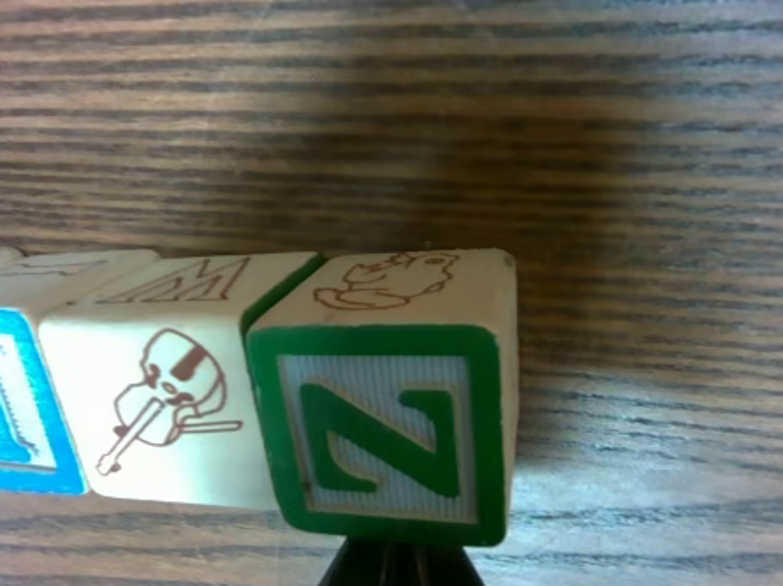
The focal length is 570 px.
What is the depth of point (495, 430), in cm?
6.6
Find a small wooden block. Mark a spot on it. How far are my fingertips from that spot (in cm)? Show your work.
Where the fingertips would meet: pixel (398, 523), depth ≈ 9.5 cm
Small wooden block: pixel (382, 349), depth ≈ 6.5 cm
Forward = object depth - fingertip depth = 6.5 - 9.5 = -3.0 cm
Right of the fingertips ≈ -0.2 cm
Down from the fingertips ≈ -3.1 cm
Total distance = √(forward² + right² + down²) = √((-3.0)² + (-0.2)² + (-3.1)²) = 4.3 cm
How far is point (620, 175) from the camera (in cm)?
8.0
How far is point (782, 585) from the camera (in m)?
0.098
